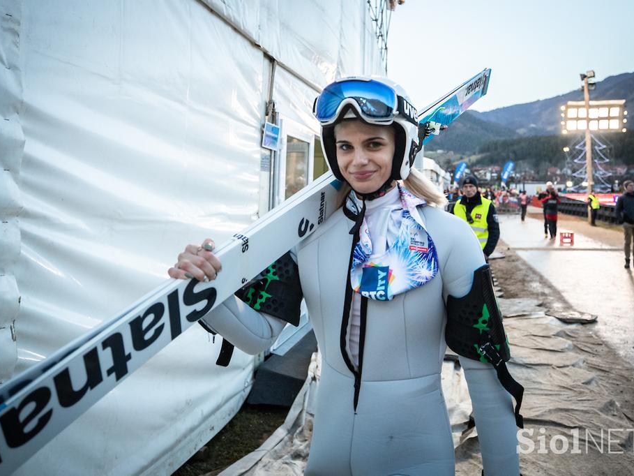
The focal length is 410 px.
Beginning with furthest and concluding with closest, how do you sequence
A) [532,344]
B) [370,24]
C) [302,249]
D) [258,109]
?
[370,24], [532,344], [258,109], [302,249]

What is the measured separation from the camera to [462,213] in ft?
22.5

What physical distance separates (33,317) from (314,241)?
144 centimetres

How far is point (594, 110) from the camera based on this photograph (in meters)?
28.5

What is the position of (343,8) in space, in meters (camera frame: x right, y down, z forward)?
(0.40, -3.48, 6.18)

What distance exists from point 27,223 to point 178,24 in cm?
165

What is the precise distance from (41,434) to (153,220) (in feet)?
6.13

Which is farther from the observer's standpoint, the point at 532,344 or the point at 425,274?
the point at 532,344

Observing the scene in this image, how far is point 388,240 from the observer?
1505 millimetres

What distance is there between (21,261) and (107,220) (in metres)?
0.53

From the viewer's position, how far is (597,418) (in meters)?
3.49

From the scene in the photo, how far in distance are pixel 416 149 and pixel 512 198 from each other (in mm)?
46801

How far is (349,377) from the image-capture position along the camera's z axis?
1.47m

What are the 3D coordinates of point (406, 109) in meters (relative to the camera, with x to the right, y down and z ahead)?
(0.33, -0.48, 1.51)

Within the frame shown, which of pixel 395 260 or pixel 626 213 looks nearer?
pixel 395 260

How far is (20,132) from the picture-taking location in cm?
179

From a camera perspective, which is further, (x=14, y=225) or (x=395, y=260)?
(x=14, y=225)

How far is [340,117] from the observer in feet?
4.86

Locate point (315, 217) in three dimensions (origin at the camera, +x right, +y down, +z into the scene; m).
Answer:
(-0.01, -0.08, 1.65)

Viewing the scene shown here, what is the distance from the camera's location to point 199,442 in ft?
10.5

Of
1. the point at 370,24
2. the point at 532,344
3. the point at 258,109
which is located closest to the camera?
the point at 258,109

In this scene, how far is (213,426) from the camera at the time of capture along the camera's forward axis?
3395mm

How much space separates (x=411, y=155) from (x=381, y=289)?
54 centimetres
